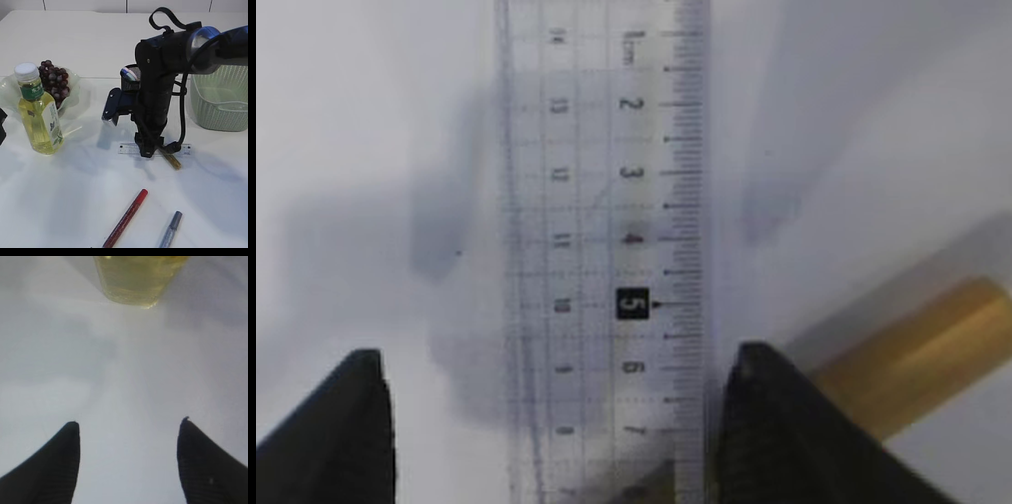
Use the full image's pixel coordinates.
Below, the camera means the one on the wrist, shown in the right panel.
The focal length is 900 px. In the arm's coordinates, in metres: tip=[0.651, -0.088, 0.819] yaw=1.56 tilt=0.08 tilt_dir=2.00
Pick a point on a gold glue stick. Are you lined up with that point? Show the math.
Gold glue stick: at (928, 354)
Where the gripper would land: (542, 298)
Offset right in the picture ≈ 0.058 m
Offset up in the picture ≈ -0.006 m
Picture right, in the arm's axes = (cos(yaw), sin(yaw)) = (cos(1.56), sin(1.56)) = (0.011, 1.000)
Picture up, in the arm's axes = (-sin(yaw), cos(yaw)) = (-1.000, 0.011)
Move = offset right × picture right + offset up × picture up = 0.058 × (0.011, 1.000) + (-0.006) × (-1.000, 0.011) = (0.007, 0.058) m
Target = tip + move = (0.651, -0.088) + (0.007, 0.058) = (0.658, -0.030) m
Length of the move = √(0.007² + 0.058²) = 0.058 m
Lined up (within 0.02 m)? 0.058 ≥ 0.02, so no
